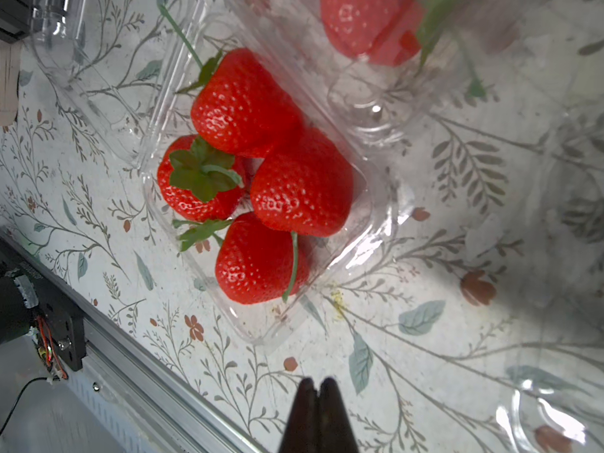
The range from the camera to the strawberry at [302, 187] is 123 millimetres.
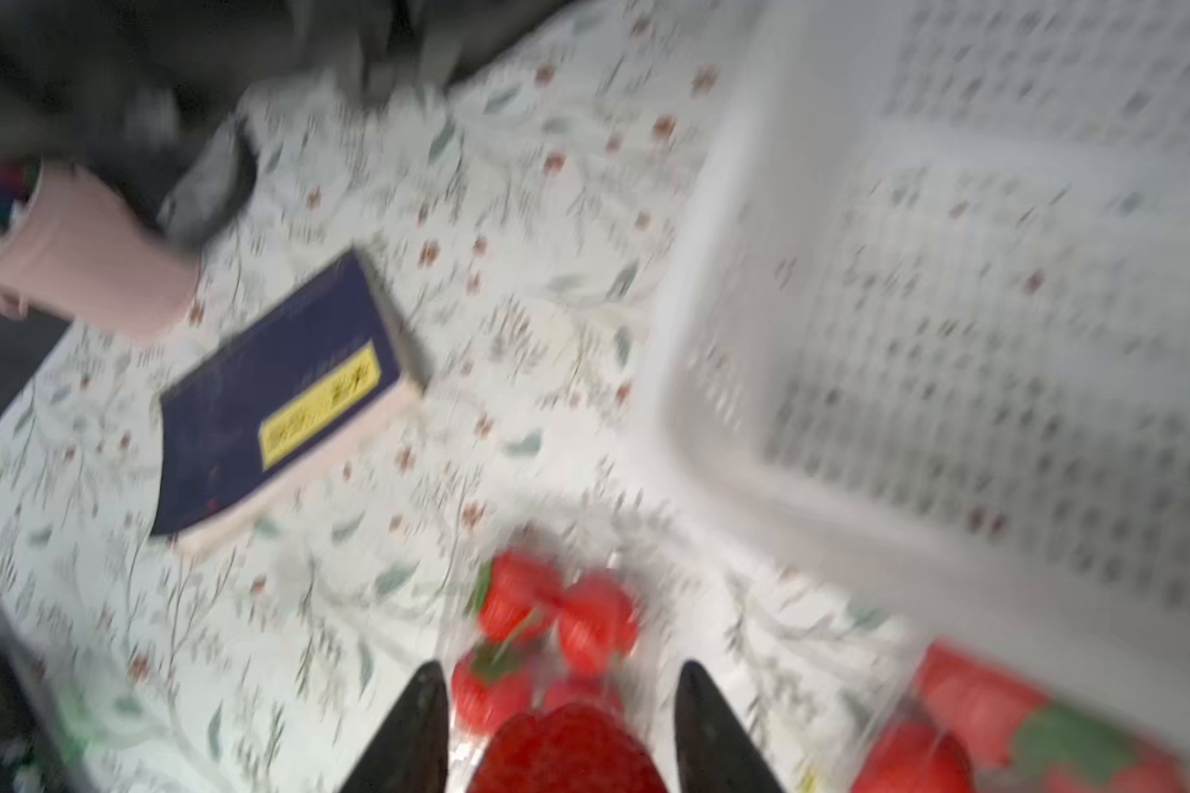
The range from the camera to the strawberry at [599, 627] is 244 millimetres.
